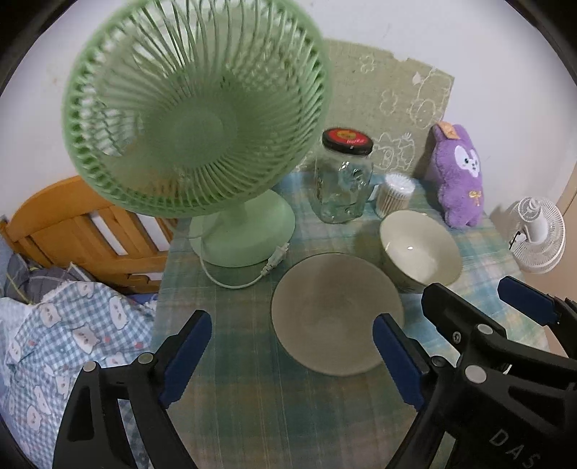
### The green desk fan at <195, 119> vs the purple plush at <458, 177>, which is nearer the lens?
green desk fan

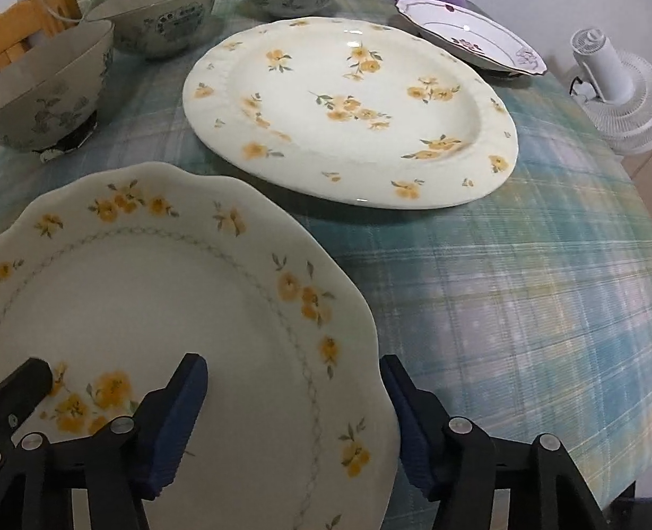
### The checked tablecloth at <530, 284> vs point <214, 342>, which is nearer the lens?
point <214, 342>

